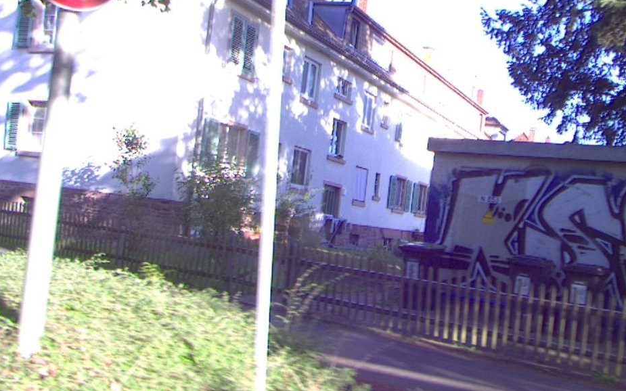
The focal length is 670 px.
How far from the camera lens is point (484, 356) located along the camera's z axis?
720 centimetres

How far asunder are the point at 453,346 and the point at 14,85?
54.9ft

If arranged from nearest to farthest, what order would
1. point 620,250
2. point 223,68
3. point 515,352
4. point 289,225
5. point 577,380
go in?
1. point 577,380
2. point 515,352
3. point 620,250
4. point 289,225
5. point 223,68

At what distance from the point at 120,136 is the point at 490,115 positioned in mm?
30518

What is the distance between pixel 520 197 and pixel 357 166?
15403 millimetres

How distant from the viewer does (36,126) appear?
20.0m

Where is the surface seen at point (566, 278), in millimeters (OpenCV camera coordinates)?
(3828, 1190, 9637)

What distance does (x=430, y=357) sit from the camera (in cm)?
700

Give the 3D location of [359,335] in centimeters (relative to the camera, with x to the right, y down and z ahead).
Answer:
(56, 162, 796)

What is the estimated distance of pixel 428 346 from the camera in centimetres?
763

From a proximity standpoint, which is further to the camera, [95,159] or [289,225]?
[95,159]

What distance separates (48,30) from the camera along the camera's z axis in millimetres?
20158

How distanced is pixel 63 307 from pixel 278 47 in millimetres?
2656

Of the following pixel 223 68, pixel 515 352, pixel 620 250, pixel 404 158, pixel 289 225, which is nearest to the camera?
pixel 515 352

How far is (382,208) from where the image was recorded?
27.8m

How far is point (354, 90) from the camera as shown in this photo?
2482 centimetres

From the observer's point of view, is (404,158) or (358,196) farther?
(404,158)

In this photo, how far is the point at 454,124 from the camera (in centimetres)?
3333

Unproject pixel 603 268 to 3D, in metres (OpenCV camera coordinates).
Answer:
(4.05, 0.97, 8.87)

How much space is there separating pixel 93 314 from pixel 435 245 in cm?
668

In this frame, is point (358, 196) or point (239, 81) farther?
point (358, 196)

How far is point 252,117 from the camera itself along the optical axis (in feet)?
64.4

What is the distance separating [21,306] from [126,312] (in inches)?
29.0
